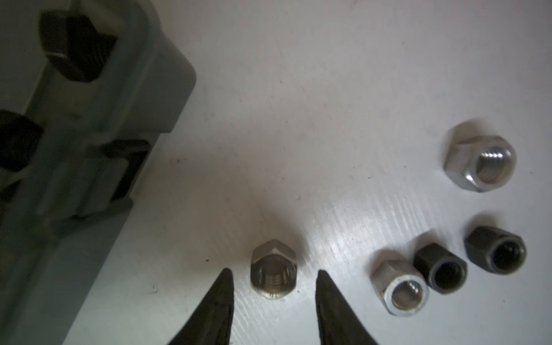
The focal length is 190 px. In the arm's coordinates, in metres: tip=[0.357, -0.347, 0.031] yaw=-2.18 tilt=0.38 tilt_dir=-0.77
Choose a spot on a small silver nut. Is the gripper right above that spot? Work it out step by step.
Small silver nut: at (480, 164)
Spot straight below the gripper: (274, 269)
Gap right in the image: about 0.103 m
Gap up in the image: about 0.053 m
Image right, in the arm's axes = (cos(yaw), sin(yaw)) = (cos(-2.18), sin(-2.18)) = (-0.572, -0.820)
Image up, in the arm's axes = (-sin(yaw), cos(yaw)) = (0.820, -0.572)
Move = gap right * image right + gap up * image up = 0.103 * (-0.572, -0.820) + 0.053 * (0.820, -0.572) = (-0.015, -0.115) m
Goal = tip + move = (0.357, -0.347) + (-0.015, -0.115) = (0.342, -0.462) m
Length of the move = sqrt((-0.015)^2 + (-0.115)^2) = 0.116 m
Lined up (within 0.02 m)? 0.116 >= 0.02, so no
